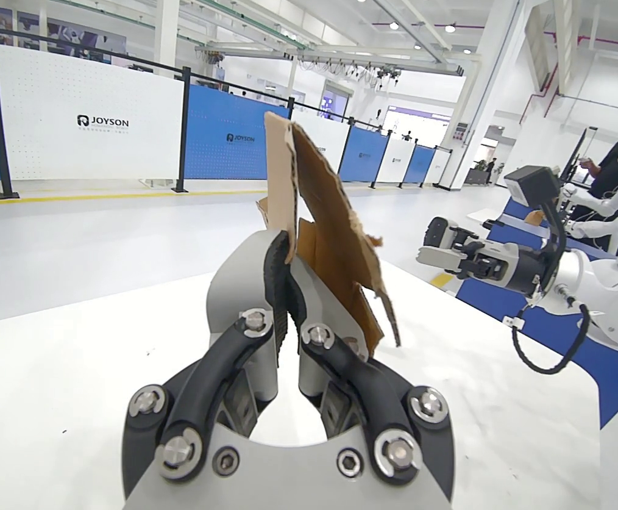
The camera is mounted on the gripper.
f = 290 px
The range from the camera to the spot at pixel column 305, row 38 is six hundred twenty-three centimetres.
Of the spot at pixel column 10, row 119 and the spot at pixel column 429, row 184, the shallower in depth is the spot at pixel column 10, row 119.
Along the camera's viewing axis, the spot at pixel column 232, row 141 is three hundred twenty-one centimetres out.
